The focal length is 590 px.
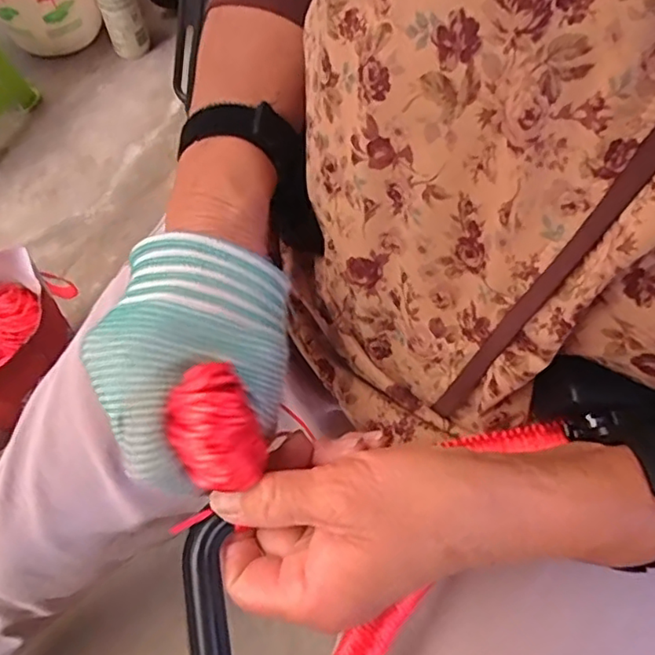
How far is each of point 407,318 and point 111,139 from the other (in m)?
0.85

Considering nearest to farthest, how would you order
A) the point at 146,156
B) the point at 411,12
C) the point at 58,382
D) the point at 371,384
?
the point at 411,12, the point at 371,384, the point at 58,382, the point at 146,156

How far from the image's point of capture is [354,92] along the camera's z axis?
240 mm

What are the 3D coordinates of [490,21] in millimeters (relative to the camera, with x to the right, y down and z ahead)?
(52, -99, 191)

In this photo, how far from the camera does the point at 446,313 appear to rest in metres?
0.28

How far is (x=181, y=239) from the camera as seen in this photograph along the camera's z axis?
0.27m

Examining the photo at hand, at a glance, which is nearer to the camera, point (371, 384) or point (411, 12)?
point (411, 12)

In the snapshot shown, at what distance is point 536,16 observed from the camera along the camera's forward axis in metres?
0.18

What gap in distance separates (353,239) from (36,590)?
366 millimetres

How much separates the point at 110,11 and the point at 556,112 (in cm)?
95.4

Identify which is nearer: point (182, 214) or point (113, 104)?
point (182, 214)

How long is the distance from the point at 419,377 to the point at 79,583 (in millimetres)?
338

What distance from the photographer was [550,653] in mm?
274

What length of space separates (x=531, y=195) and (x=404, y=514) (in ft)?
0.41

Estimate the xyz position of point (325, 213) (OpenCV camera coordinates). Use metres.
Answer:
(-0.001, -0.056, 0.290)

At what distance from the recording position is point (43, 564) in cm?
41.9

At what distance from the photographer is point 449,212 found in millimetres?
241

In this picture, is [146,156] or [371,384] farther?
[146,156]

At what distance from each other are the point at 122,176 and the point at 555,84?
862 millimetres

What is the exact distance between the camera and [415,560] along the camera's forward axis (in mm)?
224

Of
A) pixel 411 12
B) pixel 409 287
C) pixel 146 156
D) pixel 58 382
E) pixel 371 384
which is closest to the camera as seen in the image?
pixel 411 12

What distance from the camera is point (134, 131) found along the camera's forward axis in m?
0.99

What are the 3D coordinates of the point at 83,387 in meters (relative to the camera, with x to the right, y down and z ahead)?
(-0.171, 0.042, 0.416)
